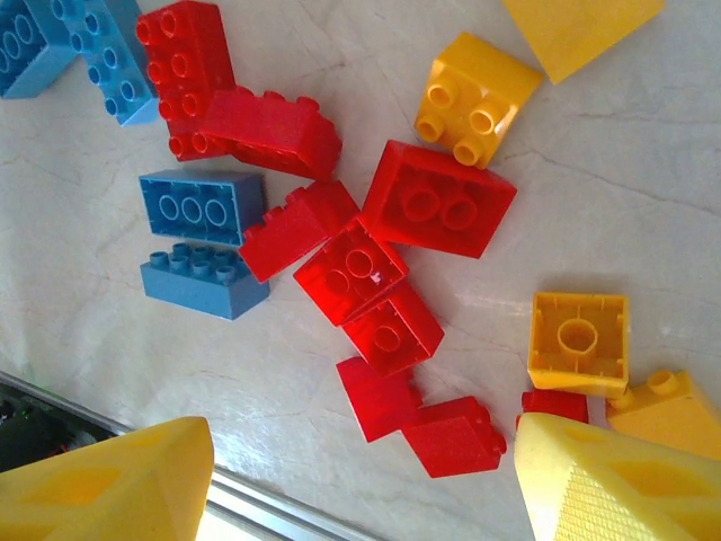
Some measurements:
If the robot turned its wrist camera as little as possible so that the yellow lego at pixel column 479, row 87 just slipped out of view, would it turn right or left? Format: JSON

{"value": "left"}

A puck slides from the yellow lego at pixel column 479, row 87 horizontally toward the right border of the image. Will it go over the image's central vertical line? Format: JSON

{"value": "no"}

